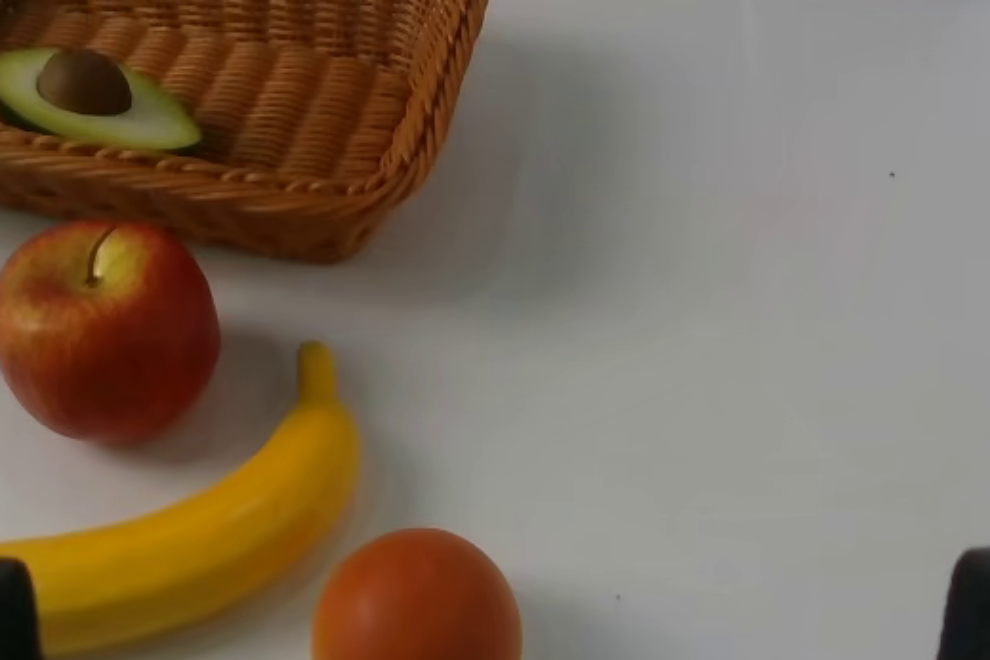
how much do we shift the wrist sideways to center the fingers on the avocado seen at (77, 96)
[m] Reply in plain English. About 0.159 m left.
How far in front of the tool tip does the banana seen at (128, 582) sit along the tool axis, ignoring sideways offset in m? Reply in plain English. 0.203 m or so.
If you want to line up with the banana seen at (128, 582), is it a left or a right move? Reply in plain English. Left for the banana seen at (128, 582).
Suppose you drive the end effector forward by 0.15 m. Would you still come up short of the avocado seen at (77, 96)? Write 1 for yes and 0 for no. 1
